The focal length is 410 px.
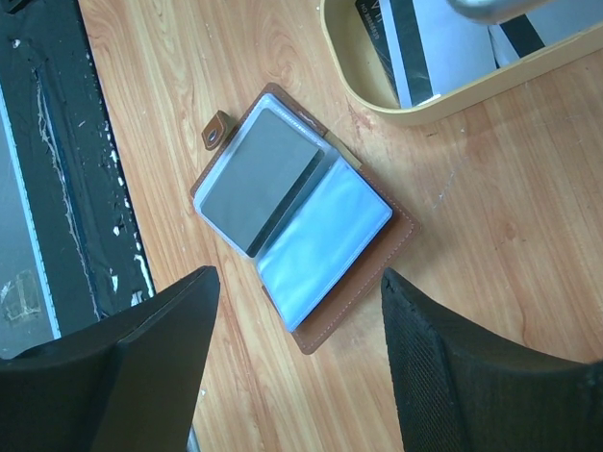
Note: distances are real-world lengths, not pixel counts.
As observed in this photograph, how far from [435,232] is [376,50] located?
11.5cm

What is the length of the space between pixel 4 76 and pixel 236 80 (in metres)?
0.274

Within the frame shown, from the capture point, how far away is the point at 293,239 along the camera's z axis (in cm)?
26.4

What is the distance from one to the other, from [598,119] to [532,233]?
0.221 ft

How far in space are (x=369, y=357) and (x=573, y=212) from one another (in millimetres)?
144

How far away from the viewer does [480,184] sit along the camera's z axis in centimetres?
23.5

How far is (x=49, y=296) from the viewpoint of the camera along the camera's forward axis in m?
0.389

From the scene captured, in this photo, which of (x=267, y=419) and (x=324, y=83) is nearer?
(x=324, y=83)

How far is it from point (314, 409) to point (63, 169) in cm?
30.5

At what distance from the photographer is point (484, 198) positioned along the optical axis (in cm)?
23.4

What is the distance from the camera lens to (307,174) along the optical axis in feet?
0.855

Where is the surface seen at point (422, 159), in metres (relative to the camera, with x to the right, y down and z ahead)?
(0.073, -0.040, 0.248)

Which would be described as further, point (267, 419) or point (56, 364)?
point (267, 419)

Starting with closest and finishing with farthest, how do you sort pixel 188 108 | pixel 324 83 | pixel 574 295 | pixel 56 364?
pixel 56 364, pixel 574 295, pixel 324 83, pixel 188 108

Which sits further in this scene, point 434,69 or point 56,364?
point 434,69

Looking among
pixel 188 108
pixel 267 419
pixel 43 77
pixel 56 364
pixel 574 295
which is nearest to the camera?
pixel 56 364

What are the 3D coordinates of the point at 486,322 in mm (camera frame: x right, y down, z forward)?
(106, 55, 234)

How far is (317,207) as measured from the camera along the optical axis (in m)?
0.256

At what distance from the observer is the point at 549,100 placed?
21.9 centimetres

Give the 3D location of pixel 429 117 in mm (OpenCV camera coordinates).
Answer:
(72, -61, 230)

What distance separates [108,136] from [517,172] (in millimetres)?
321

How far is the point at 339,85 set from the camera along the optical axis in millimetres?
270

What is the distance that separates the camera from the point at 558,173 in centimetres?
21.8
